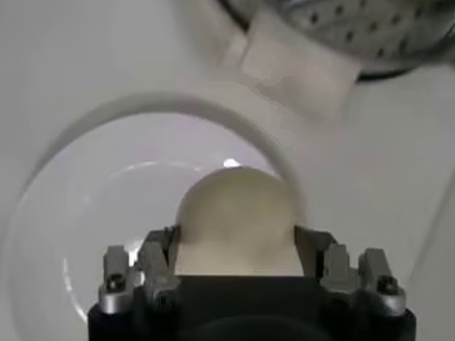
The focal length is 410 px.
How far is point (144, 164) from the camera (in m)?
0.444
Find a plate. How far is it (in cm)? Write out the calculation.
Location: (104, 195)
Edge pixels: (13, 317), (209, 121)
Apparent size = sqrt((209 - 13)**2 + (317 - 121)**2) = 277 px
Actual size ~ 28.2 cm
Depth = focal length * actual size / apparent size = 410 * 28.2 / 277 = 41.7 cm
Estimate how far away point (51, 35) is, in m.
0.428
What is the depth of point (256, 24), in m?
0.278
